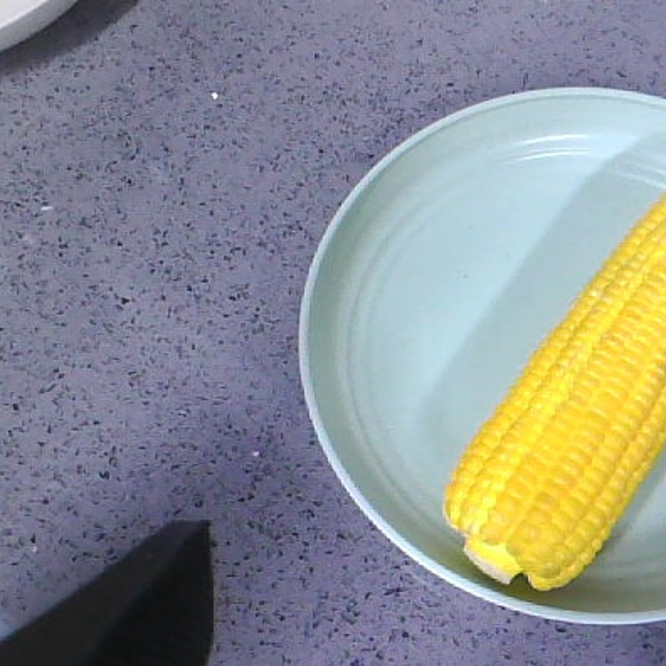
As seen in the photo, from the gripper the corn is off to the right.
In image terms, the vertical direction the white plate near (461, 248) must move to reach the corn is down.
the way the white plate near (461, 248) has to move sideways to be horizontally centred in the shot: left.
